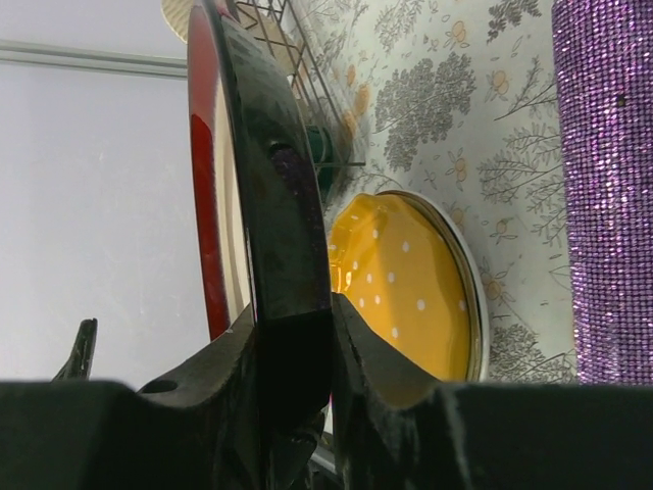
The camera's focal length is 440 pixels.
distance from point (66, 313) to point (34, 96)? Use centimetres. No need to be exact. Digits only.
41
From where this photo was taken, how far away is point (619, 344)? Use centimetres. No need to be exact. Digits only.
19
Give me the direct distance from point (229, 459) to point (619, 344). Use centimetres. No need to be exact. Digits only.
18
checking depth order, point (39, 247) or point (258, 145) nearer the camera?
point (258, 145)
